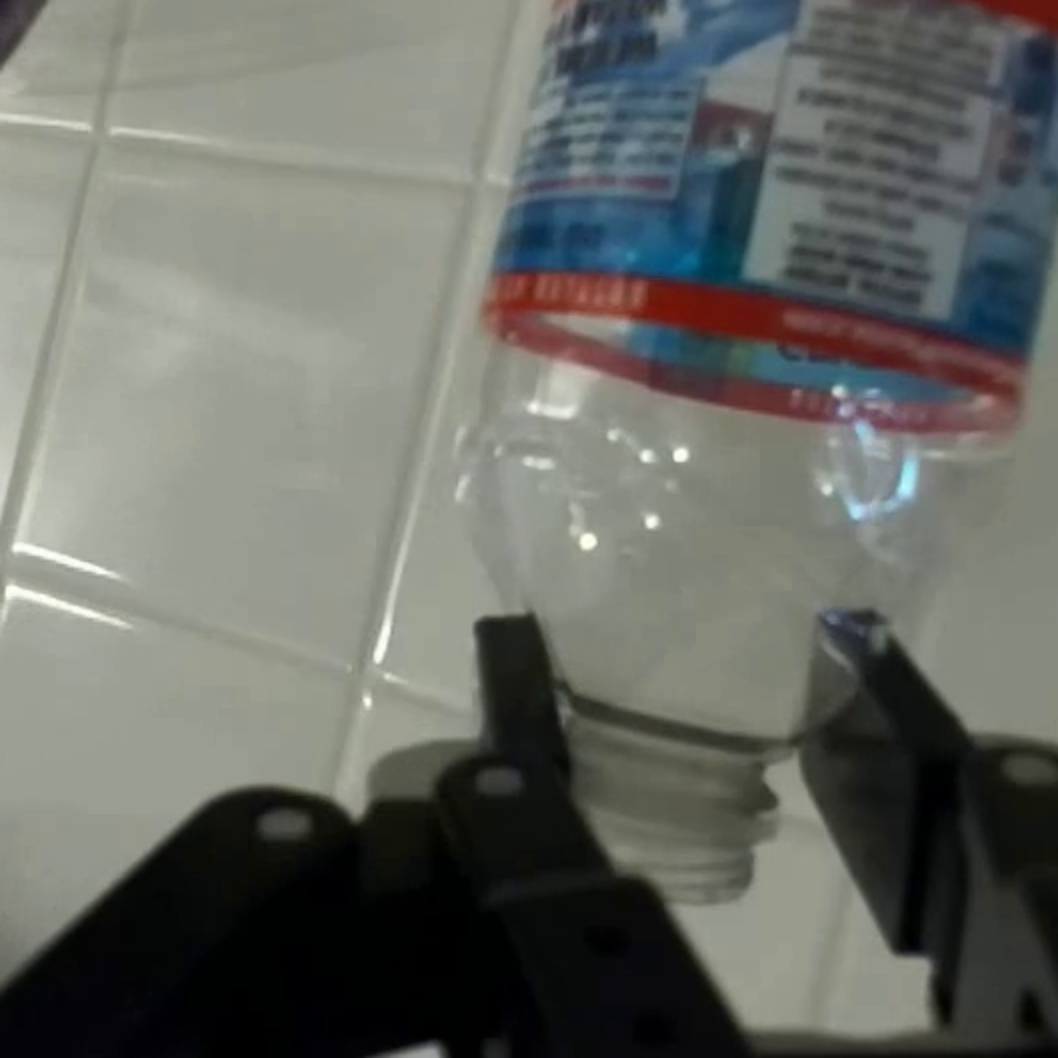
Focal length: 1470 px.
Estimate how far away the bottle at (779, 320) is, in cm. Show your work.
Physical size ≈ 5.4 cm
Endpoints: (495, 261), (1025, 372)
Apparent size = sqrt((1025 - 495)^2 + (372 - 261)^2) = 541 px
Distance = focal length * physical size / apparent size = 1470 * 5.4 / 541 = 14.7 cm
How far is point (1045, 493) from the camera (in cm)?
25.6
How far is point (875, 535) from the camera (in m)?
0.14
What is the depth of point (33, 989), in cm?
9.8
